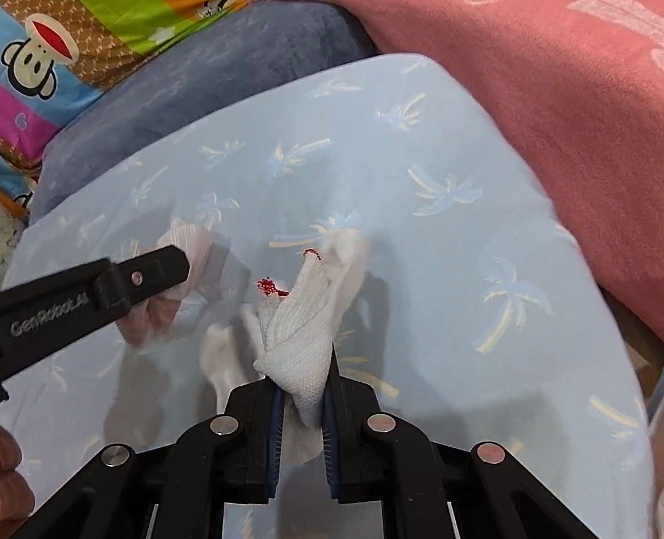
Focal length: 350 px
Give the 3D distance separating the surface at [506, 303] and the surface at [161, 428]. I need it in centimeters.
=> about 20.5 centimeters
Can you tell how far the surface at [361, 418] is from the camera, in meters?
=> about 0.083 meters
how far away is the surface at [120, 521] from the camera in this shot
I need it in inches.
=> about 1.8 inches
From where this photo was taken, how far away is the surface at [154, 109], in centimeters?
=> about 48.8 centimeters
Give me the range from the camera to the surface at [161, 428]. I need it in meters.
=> about 0.179 meters
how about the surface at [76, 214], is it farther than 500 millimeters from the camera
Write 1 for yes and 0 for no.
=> 0
